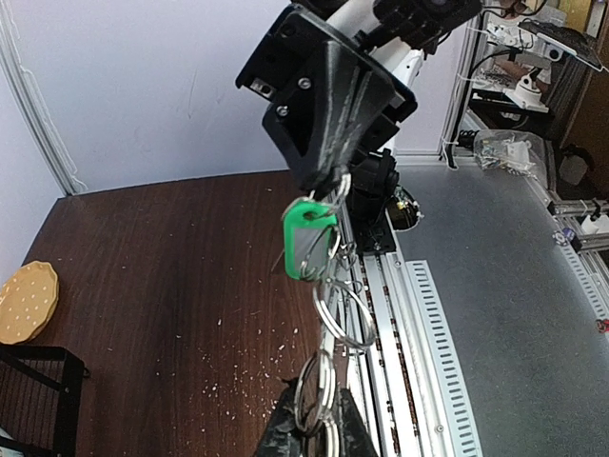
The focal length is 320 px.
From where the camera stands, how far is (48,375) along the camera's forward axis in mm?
363

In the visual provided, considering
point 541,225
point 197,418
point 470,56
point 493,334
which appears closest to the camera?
point 197,418

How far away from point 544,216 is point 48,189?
1.232 m

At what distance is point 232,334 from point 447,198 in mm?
503

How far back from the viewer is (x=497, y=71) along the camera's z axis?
112.3 cm

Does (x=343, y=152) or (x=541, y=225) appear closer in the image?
(x=343, y=152)

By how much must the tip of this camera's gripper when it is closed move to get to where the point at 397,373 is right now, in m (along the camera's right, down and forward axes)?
(0.114, 0.134, 0.311)

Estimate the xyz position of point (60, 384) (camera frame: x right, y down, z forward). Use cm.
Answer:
(-34.2, 19.7, 30.7)

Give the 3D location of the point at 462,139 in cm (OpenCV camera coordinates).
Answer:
(40.7, -26.8, 78.2)

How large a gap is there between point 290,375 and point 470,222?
452 mm

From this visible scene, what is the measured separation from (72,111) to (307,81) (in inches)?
29.13

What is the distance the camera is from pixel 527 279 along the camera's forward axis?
49.7cm

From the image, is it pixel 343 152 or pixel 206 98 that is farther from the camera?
pixel 206 98

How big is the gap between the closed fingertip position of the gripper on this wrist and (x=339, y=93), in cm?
12.6

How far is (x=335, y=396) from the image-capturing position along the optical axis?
0.078 meters

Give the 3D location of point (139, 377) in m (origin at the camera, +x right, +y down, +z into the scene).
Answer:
(-0.255, 0.204, 0.391)

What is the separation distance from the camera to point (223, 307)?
47.6 centimetres

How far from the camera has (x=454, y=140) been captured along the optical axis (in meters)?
0.705

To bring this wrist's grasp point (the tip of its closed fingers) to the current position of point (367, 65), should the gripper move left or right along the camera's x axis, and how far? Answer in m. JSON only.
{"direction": "right", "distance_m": 0.027}

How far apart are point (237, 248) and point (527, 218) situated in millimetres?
615

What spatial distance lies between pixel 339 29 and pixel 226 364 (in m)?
0.416

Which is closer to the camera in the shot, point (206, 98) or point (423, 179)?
point (206, 98)

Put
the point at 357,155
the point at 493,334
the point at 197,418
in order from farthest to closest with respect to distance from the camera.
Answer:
1. the point at 493,334
2. the point at 197,418
3. the point at 357,155

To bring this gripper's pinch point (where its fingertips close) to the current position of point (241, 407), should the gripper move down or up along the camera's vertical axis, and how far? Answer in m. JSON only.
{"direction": "down", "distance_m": 0.170}

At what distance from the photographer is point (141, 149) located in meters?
0.677

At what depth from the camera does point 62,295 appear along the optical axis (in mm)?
476

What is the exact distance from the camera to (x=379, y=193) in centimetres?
50.3
